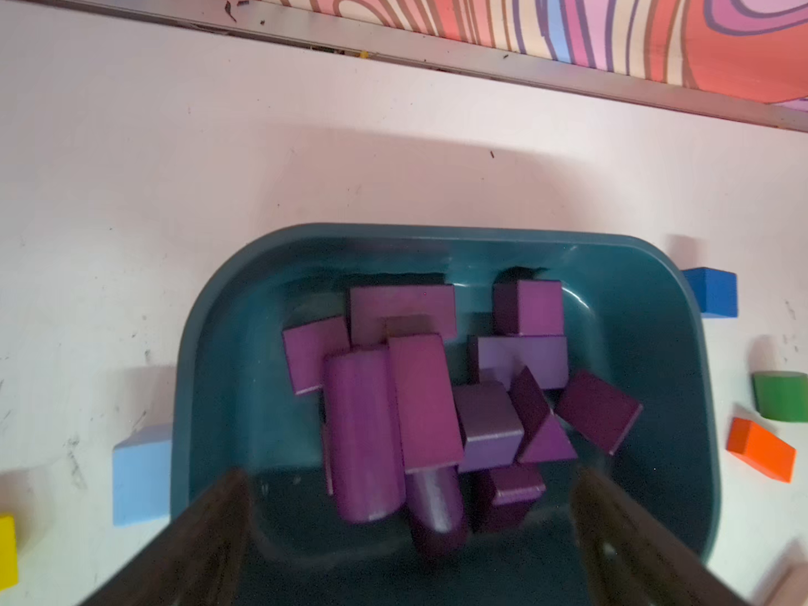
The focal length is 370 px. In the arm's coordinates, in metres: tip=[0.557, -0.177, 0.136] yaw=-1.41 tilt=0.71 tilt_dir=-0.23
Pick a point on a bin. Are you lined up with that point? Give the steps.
Bin: pixel (220, 354)
Spot straight below the gripper: (366, 441)
Gap right in the image ≈ -0.058 m
Gap up in the image ≈ 0.031 m
Image right, in the arm's axes = (cos(yaw), sin(yaw)) = (cos(-1.41), sin(-1.41)) = (0.160, -0.987)
Image up, in the arm's axes = (-sin(yaw), cos(yaw)) = (0.987, 0.160)
Move = gap right × image right + gap up × image up = -0.058 × (0.160, -0.987) + 0.031 × (0.987, 0.160) = (0.021, 0.062) m
Goal = tip + move = (0.557, -0.177) + (0.021, 0.062) = (0.578, -0.115) m
Length of the move = √(0.021² + 0.062²) = 0.065 m
Lined up (within 0.02 m)? 0.065 ≥ 0.02, so no
